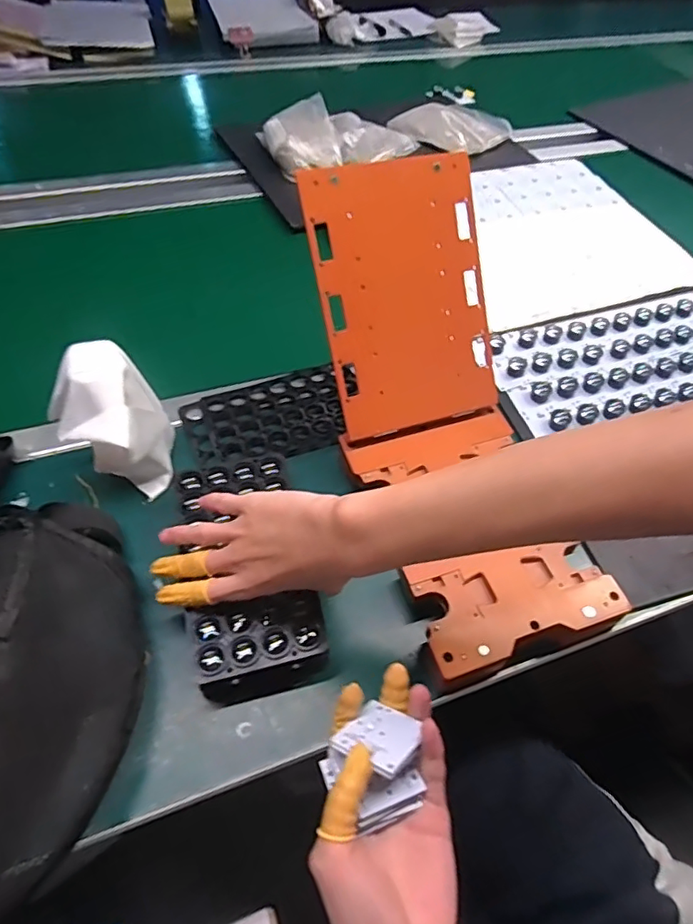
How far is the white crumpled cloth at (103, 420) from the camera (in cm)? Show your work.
Edge pixels: (63, 355), (167, 489)
True size ≈ 15.1 cm
Size in pixels = √((167 − 63)² + (489 − 355)²) = 170 px
Focal length ≈ 570 px
Depth = focal length × true size / size in pixels = 570 × 15.1 / 170 = 50.6 cm
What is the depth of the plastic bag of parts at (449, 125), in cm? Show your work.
Edge pixels: (394, 116), (505, 141)
True size ≈ 20.5 cm
Size in pixels = √((505 − 394)² + (141 − 116)²) = 114 px
Depth = focal length × true size / size in pixels = 570 × 20.5 / 114 = 102.5 cm
